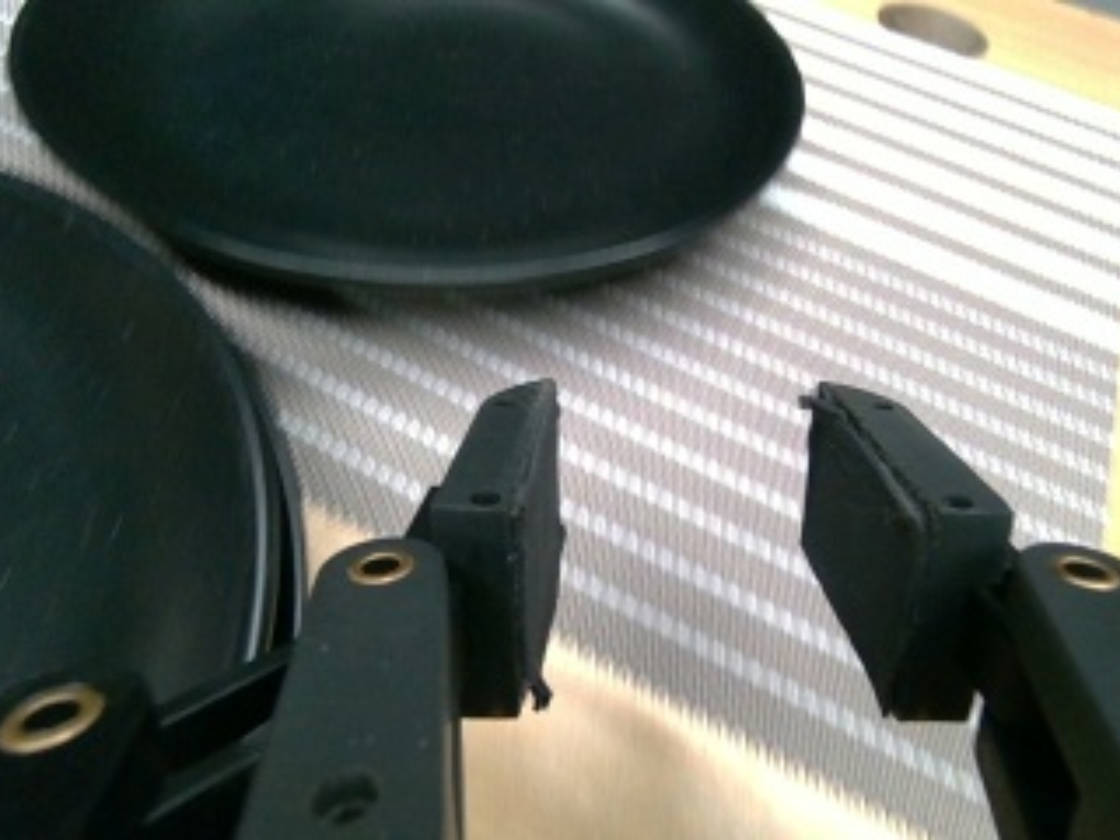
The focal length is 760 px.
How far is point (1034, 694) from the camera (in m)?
0.065
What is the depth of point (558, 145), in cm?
22.1
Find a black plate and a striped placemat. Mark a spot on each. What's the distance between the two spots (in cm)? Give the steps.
Black plate: at (418, 145), depth ≈ 21.2 cm
Striped placemat: at (915, 274), depth ≈ 21.9 cm
Difference in the image plane ≈ 14.6 cm
Depth difference = 21.9 - 21.2 = 0.7 cm
Total distance = √(difference in the image plane² + depth difference²) = √(14.6² + 0.7²) = 14.6 cm
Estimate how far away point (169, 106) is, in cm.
20.3
